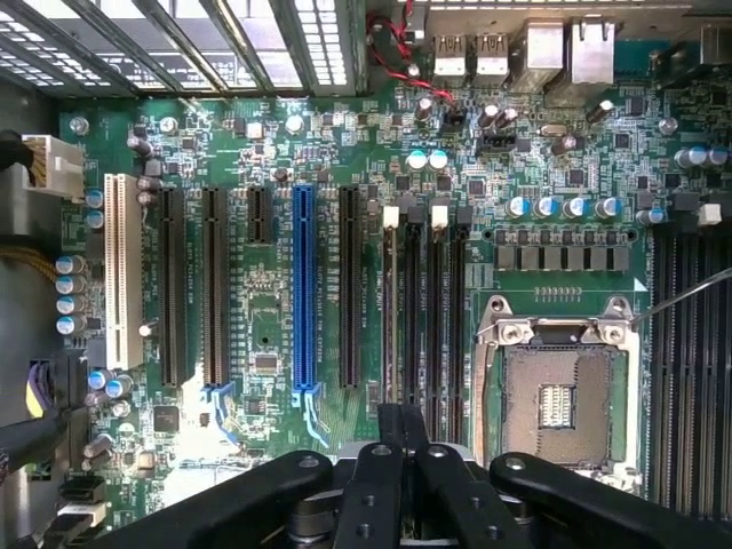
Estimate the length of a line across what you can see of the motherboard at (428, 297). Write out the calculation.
Physical size ≈ 27.0 cm
Opposite edges: (68, 315), (652, 287)
Apparent size = sqrt((652 - 68)^2 + (315 - 287)^2) = 585 px
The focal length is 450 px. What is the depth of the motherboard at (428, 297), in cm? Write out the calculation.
Distance = focal length * physical size / apparent size = 450 * 27.0 / 585 = 20.8 cm
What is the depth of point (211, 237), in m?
0.204
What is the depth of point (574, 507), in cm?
8.8
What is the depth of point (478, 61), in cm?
18.9
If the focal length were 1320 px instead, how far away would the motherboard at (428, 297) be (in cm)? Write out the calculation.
Distance = focal length * physical size / apparent size = 1320 * 27.0 / 585 = 60.9 cm
